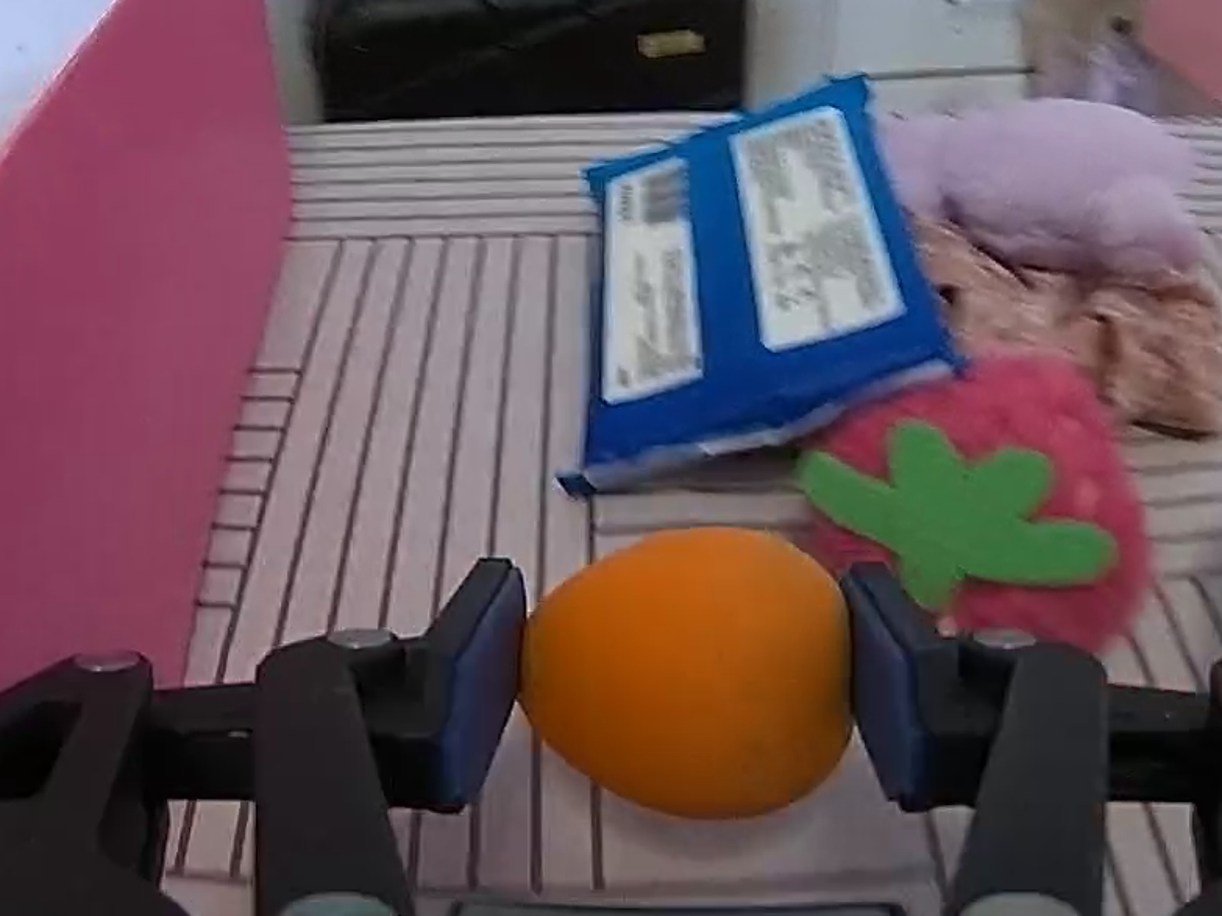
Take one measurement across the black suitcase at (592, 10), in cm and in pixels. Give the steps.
True size ≈ 35.0 cm
Edges: (307, 19), (747, 6)
Size in pixels = sqrt((747 - 307)^2 + (19 - 6)^2) = 440 px
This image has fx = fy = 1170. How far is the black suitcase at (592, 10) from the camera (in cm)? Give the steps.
Distance = focal length * true size / size in pixels = 1170 * 35.0 / 440 = 93.1 cm
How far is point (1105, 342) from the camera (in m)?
0.25
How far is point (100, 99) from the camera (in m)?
0.17
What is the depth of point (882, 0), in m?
1.17
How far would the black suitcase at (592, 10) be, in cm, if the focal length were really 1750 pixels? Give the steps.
Distance = focal length * true size / size in pixels = 1750 * 35.0 / 440 = 139.2 cm
